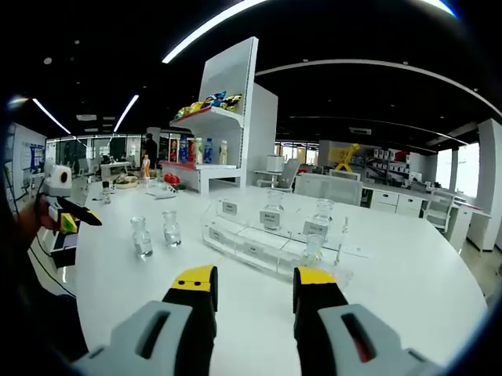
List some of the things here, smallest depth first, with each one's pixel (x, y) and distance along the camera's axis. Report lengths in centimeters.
clear glass bottle: [312, 255]; 28.5 cm
clear glass bottle: [141, 238]; 29.0 cm
clear glass bottle: [325, 207]; 31.3 cm
clear glass bottle: [171, 228]; 36.4 cm
clear glass bottle: [274, 206]; 37.8 cm
white office chair: [343, 190]; 100.4 cm
snack bag: [231, 102]; 109.1 cm
white display shelf: [218, 120]; 110.7 cm
snack bag: [195, 106]; 111.5 cm
white drawer cabinet: [390, 198]; 168.0 cm
white drawer cabinet: [382, 207]; 175.6 cm
white office chair: [285, 182]; 187.4 cm
white office chair: [347, 175]; 193.4 cm

